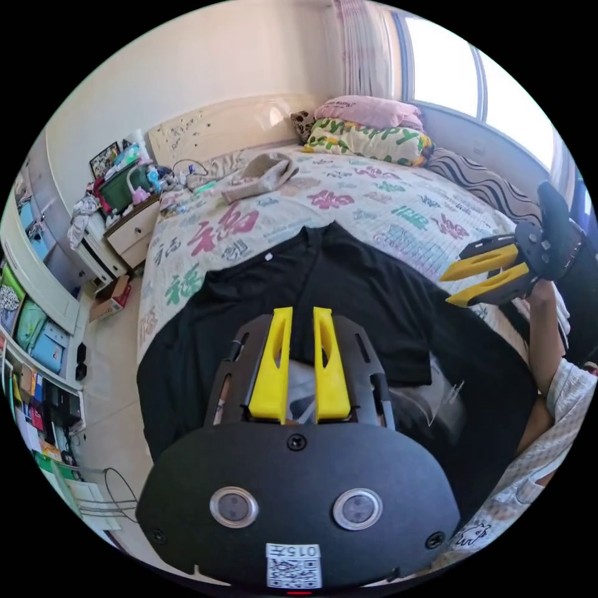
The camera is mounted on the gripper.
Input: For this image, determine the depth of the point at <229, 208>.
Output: ~48.3 cm
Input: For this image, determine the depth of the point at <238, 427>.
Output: ~4.8 cm
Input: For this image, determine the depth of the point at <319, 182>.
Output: ~53.3 cm
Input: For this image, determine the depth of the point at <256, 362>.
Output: ~7.8 cm
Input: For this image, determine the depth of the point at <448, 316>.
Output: ~21.6 cm
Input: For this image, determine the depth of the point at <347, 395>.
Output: ~6.5 cm
